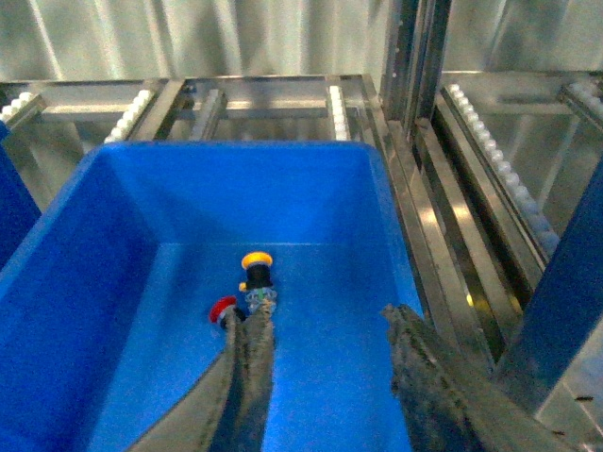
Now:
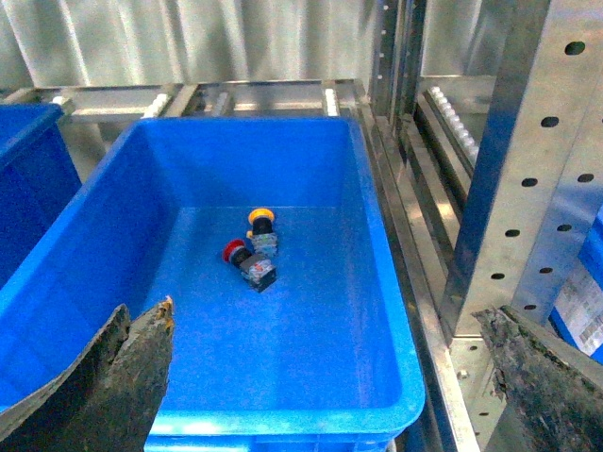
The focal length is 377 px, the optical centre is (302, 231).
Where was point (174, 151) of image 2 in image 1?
[148, 181]
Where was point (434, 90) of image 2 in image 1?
[453, 88]
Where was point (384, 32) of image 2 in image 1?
[401, 23]
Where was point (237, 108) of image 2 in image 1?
[230, 106]
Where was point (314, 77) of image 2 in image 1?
[317, 71]
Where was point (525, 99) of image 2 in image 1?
out of view
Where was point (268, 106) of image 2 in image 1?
[265, 104]
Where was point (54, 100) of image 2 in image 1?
[20, 96]
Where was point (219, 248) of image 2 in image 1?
[205, 303]
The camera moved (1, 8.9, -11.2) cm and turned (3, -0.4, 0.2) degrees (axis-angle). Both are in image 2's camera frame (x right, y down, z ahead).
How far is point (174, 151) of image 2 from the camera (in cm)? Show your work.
Same point in image 1: (148, 181)
Lens distortion: small
Without the rotation = (148, 181) rotated by (-3, 0.4, -0.2) degrees = (152, 202)
Parallax in y = 202 - 151 = 51 px
Pixels from centre = 202 - 231 = -29 px
Depth = (focal length · move down - pixels from centre · move ahead) / parallax = (377 · 8.9 - (-29) · (-11.2)) / 51 = (3355.3 - 324.8) / 51 = 3030.5 / 51 = 59.4 cm
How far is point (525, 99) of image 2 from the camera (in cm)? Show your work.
Same point in image 1: out of view, so can't triangulate
Depth by eye ≈ 26.3 cm
